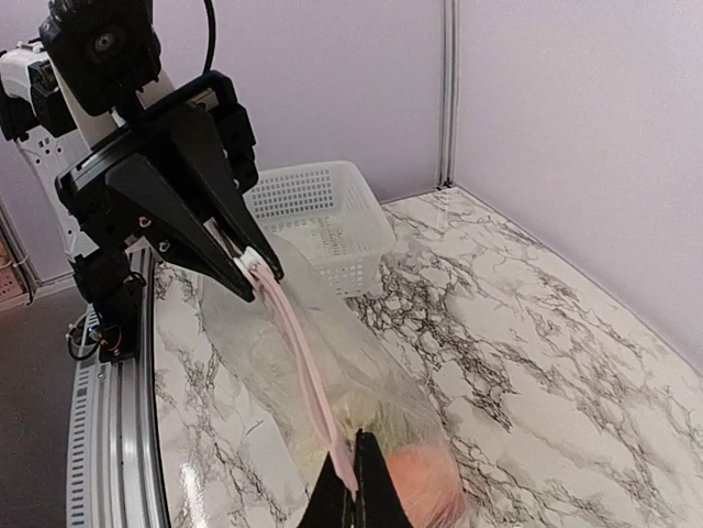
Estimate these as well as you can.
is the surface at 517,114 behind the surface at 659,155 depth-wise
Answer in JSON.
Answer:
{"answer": true}
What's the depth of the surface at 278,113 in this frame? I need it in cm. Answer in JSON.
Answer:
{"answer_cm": 71.5}
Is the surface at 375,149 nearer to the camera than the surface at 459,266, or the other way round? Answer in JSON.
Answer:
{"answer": "surface at 459,266"}
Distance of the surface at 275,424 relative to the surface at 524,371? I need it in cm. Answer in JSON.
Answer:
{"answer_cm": 31.9}
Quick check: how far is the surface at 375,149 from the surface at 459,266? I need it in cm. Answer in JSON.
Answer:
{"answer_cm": 36.4}
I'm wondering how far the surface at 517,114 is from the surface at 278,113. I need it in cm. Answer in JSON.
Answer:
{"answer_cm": 48.0}
